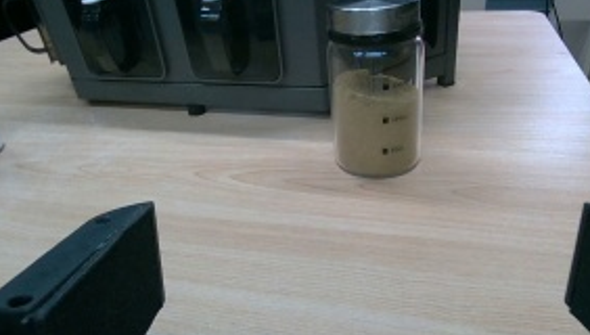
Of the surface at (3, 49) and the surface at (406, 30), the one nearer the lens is the surface at (406, 30).
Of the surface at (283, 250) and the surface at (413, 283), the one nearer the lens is the surface at (413, 283).
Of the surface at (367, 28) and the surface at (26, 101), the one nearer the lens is the surface at (367, 28).
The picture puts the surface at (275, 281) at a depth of 21.3 cm.
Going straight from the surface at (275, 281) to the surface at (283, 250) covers 2.3 cm.
